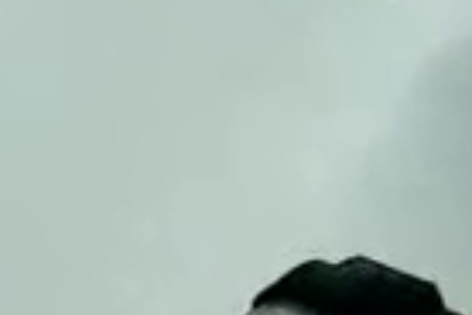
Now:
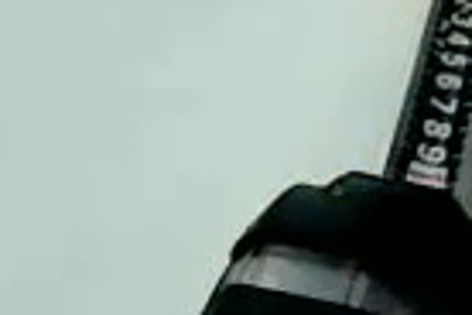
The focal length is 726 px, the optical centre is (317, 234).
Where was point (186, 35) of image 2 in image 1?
[231, 108]
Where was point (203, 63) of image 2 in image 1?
[243, 135]
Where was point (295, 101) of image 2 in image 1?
[320, 181]
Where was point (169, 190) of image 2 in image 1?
[195, 243]
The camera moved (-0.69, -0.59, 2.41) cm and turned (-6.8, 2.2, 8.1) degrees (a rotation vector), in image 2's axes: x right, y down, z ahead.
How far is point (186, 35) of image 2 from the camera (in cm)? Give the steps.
Same point in image 1: (231, 108)
Lens distortion: too large to triangulate
Estimated depth ≈ 25.6 cm
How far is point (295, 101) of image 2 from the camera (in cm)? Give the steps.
Same point in image 1: (320, 181)
Lens distortion: small
Corrected for the turn = (320, 181) rotated by (6.8, -2.2, -8.1) degrees = (278, 96)
Disparity in x = 278 - 295 = -17 px
Pixels from centre = 278 - 317 = -39 px
Depth = (focal length × move right - pixels from centre × move ahead) / disparity = (726 × (-0.69) - (-39) × 2.41) / (-17) = (-500.94 - (-93.99)) / (-17) = -406.95 / (-17) = 23.9 cm
